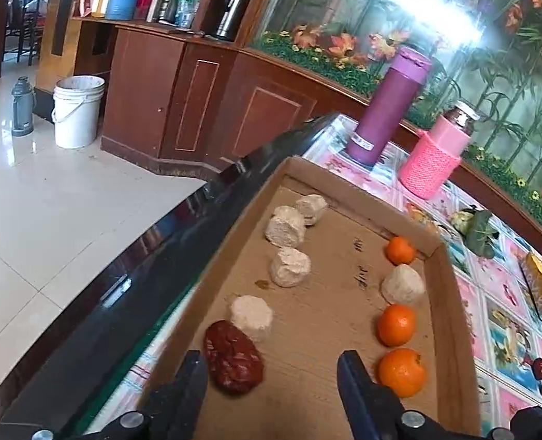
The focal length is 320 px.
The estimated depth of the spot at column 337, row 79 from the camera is 130 centimetres.
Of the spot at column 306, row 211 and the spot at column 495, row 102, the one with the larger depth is the spot at column 495, row 102.
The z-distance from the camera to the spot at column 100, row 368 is 14 centimetres.
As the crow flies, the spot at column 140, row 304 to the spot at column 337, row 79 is 136 centimetres.
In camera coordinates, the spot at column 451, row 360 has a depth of 22 centimetres.
